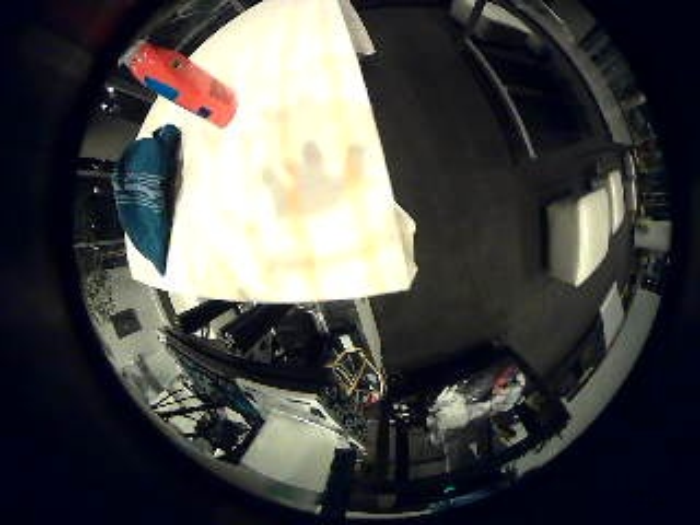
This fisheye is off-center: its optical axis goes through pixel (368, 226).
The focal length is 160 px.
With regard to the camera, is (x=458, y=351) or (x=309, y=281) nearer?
(x=309, y=281)

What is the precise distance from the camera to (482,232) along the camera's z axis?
29.39 inches

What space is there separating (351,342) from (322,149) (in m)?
0.547

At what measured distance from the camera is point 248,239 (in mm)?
163

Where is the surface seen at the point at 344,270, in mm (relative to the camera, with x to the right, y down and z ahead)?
(-29, 51, 158)

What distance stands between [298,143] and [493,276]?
101.9 cm

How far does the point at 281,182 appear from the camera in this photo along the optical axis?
16.0 centimetres

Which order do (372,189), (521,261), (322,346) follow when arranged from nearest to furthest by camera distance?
(372,189) → (322,346) → (521,261)

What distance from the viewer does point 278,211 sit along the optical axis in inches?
6.32

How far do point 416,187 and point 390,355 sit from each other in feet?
3.129

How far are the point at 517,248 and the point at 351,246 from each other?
102.5cm

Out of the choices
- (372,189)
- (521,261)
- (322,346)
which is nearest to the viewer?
(372,189)

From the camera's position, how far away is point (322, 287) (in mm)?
159

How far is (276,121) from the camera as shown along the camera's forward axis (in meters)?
0.161

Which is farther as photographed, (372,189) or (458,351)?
(458,351)

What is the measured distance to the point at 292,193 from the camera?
16.0 cm

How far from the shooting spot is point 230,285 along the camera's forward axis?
0.548 ft

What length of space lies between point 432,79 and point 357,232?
1080mm

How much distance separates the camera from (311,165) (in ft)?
0.521

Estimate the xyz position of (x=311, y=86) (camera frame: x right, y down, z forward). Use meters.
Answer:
(-0.077, -0.163, 0.159)

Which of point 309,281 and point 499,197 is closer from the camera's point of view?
point 309,281

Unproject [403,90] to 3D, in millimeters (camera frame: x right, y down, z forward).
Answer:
(164, -709, 759)

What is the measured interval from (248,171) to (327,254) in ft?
0.459
